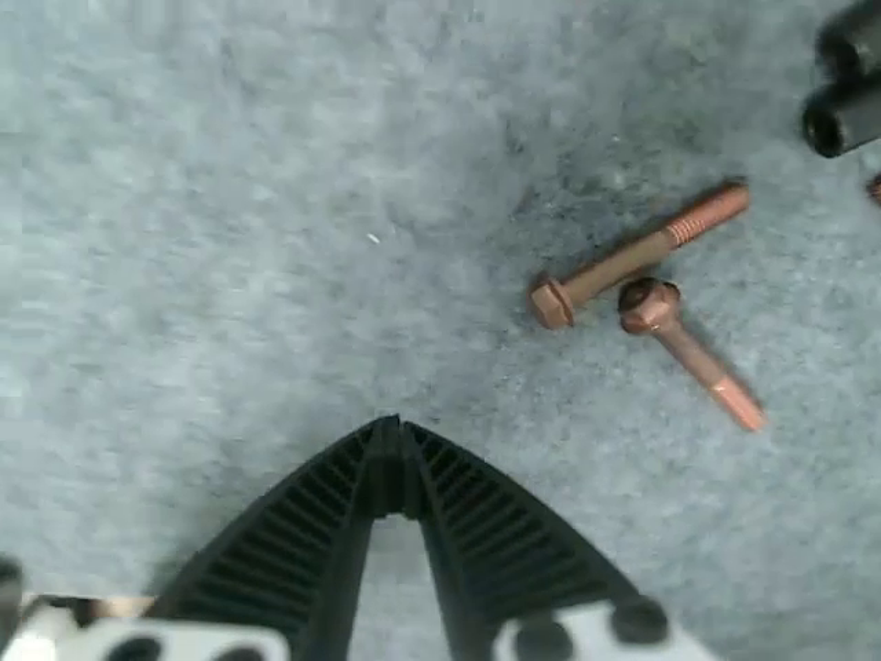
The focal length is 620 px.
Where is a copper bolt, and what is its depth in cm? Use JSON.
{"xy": [555, 299], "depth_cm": 19.2}
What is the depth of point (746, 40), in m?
0.186
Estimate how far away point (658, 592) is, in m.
0.251
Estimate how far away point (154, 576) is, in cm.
22.5
